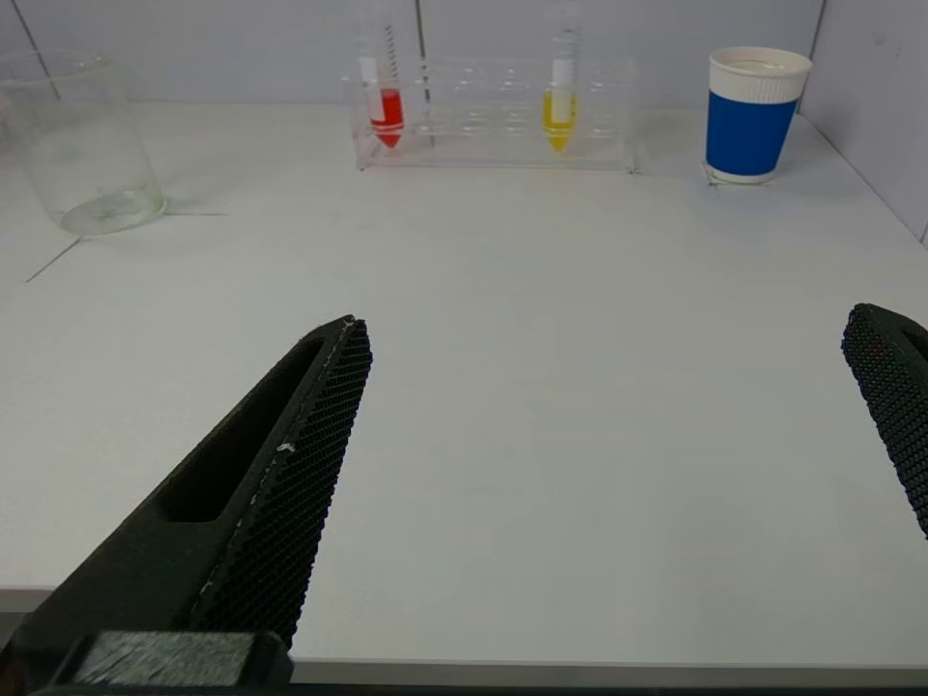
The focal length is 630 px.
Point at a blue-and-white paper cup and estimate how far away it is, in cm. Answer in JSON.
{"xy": [758, 75], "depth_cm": 45.6}
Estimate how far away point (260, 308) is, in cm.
37.0
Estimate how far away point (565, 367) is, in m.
0.330
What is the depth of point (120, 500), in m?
0.259
